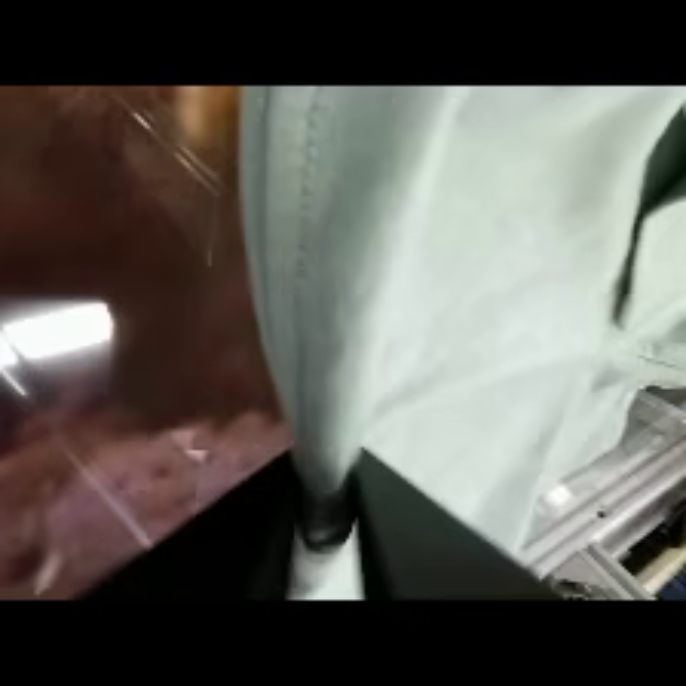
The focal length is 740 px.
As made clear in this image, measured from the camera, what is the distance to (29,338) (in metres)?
0.114

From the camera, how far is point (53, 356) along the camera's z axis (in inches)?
4.70

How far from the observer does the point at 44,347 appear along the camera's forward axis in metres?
0.117

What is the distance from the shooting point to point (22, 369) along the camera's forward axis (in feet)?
0.385

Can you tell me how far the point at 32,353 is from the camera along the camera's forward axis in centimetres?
11.7
